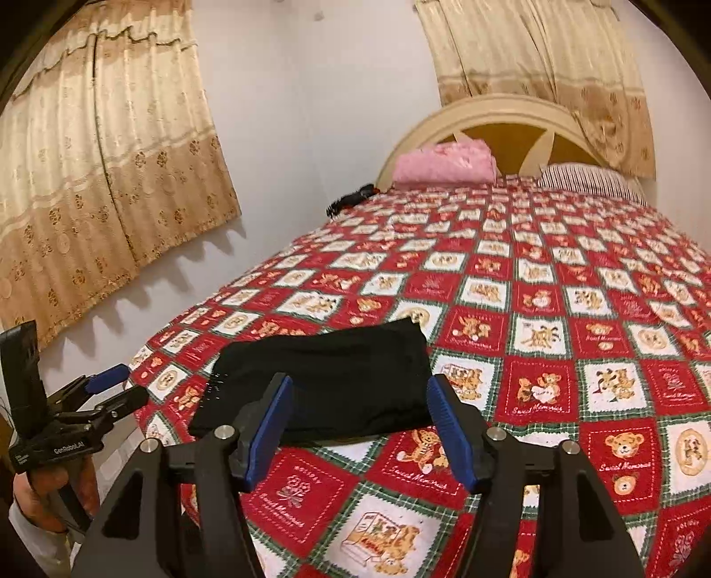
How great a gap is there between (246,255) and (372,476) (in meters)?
1.665

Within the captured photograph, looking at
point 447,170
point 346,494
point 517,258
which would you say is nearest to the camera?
point 346,494

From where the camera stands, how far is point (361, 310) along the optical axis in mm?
456

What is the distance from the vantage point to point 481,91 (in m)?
1.185

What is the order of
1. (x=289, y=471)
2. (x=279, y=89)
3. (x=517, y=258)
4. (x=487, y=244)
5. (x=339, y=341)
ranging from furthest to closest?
(x=279, y=89)
(x=487, y=244)
(x=517, y=258)
(x=339, y=341)
(x=289, y=471)

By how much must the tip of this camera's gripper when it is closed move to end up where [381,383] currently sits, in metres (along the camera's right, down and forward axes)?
(0.022, 0.045, 0.146)

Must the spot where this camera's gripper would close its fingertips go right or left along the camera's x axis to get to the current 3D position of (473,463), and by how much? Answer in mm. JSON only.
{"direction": "right", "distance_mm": 31}

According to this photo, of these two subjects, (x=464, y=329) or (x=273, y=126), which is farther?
(x=273, y=126)

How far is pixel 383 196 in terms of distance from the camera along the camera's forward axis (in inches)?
53.89

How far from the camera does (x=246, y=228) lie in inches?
62.85

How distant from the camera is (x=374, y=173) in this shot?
1.892m

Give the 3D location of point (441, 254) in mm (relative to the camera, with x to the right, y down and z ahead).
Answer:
(177, -108, 558)

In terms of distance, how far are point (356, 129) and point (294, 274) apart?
65.58 inches

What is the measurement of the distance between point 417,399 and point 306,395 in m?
0.120

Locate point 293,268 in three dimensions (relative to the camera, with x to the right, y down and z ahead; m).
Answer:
(-0.171, -0.096, 0.701)

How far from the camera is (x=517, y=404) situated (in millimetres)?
233

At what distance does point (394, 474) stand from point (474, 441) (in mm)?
173

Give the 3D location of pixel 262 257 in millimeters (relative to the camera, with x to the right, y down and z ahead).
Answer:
(-646, -321, 1738)

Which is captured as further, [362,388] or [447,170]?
[447,170]

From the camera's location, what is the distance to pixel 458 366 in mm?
304

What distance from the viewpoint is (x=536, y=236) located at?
1.865 feet

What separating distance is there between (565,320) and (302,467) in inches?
15.03

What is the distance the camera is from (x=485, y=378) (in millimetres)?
277

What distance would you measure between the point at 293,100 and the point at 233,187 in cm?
102.0

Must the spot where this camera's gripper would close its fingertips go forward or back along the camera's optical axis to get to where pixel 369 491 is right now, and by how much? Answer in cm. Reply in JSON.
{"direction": "forward", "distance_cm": 6.8}

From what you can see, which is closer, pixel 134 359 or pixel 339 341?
pixel 339 341

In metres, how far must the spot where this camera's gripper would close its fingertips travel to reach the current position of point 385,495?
0.140
